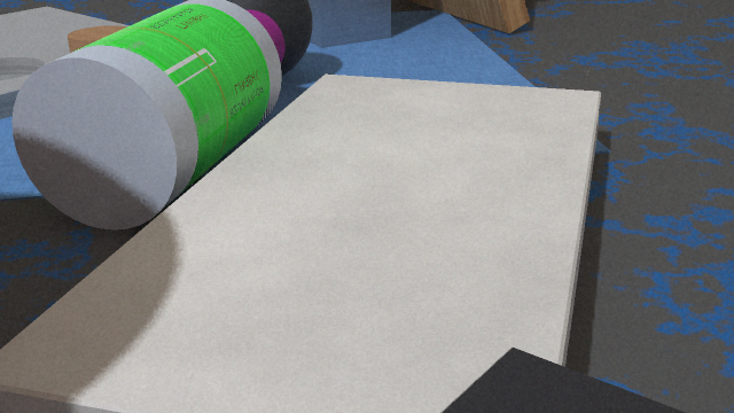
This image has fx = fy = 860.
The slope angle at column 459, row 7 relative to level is 69°.
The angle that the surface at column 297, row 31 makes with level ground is 89°.
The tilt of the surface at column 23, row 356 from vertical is 90°.
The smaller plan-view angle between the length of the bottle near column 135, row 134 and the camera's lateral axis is 75°.
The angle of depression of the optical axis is 25°.
